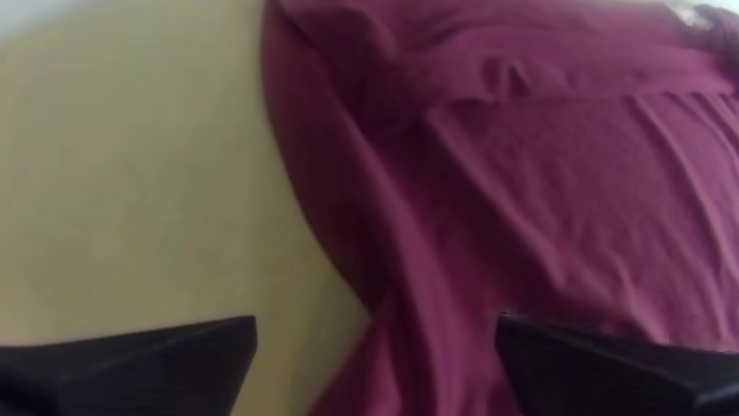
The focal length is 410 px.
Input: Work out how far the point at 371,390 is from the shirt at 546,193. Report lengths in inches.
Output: approximately 5.5in
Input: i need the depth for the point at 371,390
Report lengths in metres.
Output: approximately 0.146m
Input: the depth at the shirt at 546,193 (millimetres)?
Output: approximately 210mm
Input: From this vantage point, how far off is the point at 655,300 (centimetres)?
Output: approximately 18.6cm
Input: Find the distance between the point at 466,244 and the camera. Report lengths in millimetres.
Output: approximately 191mm
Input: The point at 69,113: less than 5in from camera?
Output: no
